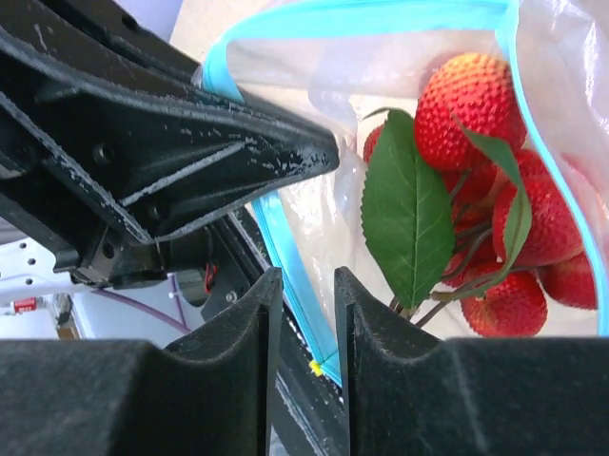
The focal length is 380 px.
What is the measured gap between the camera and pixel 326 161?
0.141 meters

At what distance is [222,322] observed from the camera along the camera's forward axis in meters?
0.089

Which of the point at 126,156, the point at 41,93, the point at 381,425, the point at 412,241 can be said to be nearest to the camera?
the point at 381,425

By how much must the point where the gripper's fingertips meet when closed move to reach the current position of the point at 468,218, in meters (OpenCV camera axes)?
(0.073, -0.022, 0.019)

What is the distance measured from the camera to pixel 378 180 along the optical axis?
0.149 m

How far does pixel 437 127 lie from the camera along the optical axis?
138 mm

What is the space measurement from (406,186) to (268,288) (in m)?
0.070

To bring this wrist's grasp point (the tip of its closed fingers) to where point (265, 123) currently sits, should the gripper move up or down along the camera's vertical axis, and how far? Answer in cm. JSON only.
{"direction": "up", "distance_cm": 5.3}

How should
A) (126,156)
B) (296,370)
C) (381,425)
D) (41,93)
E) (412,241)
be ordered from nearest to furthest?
(381,425) < (41,93) < (126,156) < (412,241) < (296,370)

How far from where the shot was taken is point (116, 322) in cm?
70.7

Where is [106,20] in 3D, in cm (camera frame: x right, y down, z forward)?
(-6.3, -6.6, 11.4)

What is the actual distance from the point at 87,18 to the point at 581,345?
0.456 ft

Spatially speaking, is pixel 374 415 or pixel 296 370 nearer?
pixel 374 415

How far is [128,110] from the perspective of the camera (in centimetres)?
11.3

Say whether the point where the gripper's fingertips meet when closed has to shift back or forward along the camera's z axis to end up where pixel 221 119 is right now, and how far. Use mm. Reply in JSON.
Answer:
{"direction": "back", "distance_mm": 30}

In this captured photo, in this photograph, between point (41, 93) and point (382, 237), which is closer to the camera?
point (41, 93)

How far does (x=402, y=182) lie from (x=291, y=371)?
0.303 metres

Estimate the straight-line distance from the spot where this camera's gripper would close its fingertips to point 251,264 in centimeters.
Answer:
28.8

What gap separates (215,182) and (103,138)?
40 millimetres

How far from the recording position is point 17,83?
9.7 cm

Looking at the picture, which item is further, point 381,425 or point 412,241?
point 412,241

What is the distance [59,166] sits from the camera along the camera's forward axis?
4.48 inches

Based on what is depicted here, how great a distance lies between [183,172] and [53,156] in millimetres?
39

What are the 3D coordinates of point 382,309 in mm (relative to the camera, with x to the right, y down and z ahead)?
(19, 20, 98)

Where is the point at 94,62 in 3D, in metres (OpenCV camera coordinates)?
(-0.060, -0.048, 0.103)

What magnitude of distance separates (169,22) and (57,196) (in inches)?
19.64

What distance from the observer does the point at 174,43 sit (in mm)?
506
